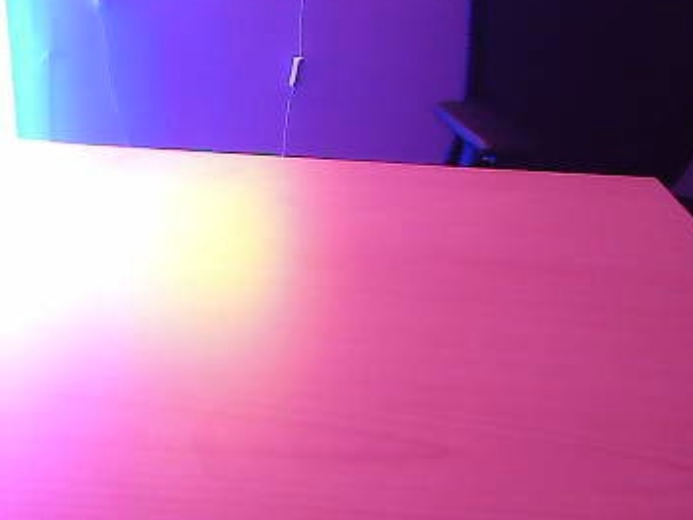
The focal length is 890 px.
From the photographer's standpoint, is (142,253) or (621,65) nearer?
(142,253)

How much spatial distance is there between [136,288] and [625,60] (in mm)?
1244

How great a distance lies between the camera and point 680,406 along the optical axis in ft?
1.441

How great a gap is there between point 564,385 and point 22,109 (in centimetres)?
171.1

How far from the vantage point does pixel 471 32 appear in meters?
1.471

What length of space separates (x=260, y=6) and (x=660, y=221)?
1.329 metres

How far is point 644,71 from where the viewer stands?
5.133ft

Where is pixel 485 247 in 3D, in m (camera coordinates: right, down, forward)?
(0.089, -0.008, 0.591)

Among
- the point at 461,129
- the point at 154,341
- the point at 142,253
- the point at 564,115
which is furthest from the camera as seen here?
the point at 564,115

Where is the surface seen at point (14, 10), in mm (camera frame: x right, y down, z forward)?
(-682, -514, 1815)

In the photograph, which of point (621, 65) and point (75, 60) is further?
point (75, 60)

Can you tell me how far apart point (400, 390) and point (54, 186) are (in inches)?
13.02

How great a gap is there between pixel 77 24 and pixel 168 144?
0.308 metres

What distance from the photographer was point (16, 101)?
6.213 ft

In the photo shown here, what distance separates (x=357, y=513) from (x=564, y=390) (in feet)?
0.466

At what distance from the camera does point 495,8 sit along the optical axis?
1463 mm

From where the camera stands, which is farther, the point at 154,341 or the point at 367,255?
the point at 367,255

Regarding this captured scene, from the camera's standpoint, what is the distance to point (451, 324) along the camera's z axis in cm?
49.3

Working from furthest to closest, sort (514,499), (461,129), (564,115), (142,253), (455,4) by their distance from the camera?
(455,4)
(564,115)
(461,129)
(142,253)
(514,499)

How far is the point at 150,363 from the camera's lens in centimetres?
43.0

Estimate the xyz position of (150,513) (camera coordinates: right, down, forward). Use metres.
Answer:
(-0.075, 0.097, 0.335)

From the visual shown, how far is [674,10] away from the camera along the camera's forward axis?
1555mm

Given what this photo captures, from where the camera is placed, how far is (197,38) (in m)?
1.849
